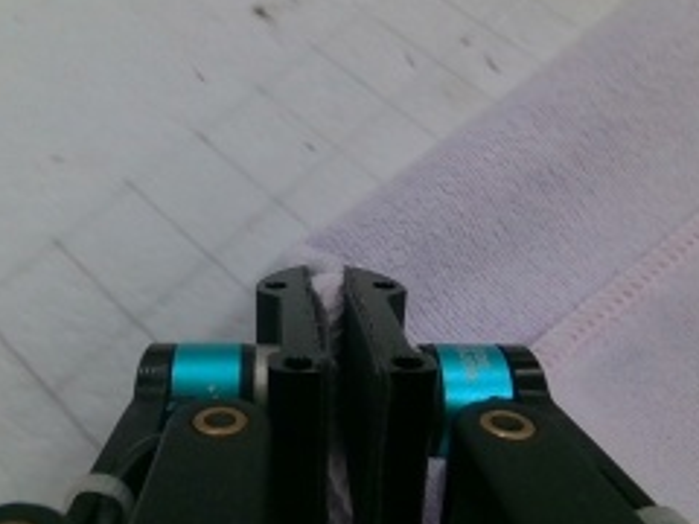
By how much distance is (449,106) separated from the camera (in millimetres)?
158

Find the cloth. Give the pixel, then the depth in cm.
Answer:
(694, 190), 14.6 cm

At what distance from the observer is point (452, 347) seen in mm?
87

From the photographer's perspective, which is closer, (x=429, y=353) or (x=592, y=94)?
(x=429, y=353)

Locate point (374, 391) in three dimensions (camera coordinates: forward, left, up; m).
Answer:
(0.080, -0.003, -0.016)

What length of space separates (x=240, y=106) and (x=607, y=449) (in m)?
0.10

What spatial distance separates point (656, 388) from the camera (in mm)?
109

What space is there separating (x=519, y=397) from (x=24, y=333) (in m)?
0.08

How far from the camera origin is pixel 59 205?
0.12 m

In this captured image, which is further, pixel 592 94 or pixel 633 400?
pixel 592 94

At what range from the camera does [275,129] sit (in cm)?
14.4

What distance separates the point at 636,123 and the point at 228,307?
0.10 meters

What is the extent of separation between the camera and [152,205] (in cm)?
12.7

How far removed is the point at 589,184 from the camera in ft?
0.46

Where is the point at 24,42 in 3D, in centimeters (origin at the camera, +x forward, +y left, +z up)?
(14.2, 7.7, 5.2)

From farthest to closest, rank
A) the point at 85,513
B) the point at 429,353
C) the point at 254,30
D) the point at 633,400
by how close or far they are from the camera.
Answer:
the point at 254,30, the point at 633,400, the point at 429,353, the point at 85,513

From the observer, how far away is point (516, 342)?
0.365 feet

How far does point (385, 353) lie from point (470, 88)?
101 mm
